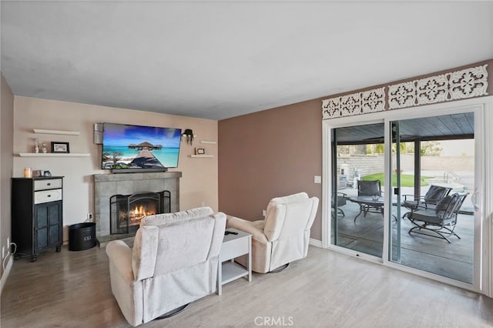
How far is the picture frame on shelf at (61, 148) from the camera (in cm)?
414.8
